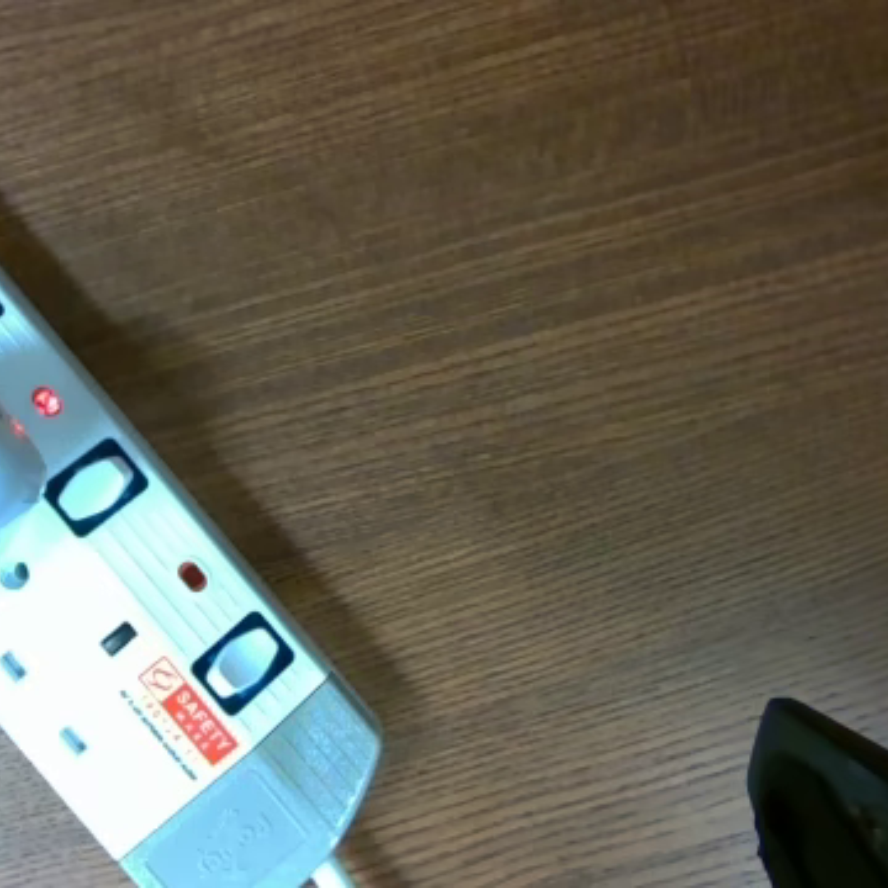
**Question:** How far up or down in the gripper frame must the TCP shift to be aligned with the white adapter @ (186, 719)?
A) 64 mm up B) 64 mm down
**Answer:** B)

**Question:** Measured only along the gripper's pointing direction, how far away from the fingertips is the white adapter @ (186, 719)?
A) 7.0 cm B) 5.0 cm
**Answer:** A)

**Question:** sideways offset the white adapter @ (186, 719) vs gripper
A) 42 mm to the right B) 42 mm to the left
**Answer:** B)

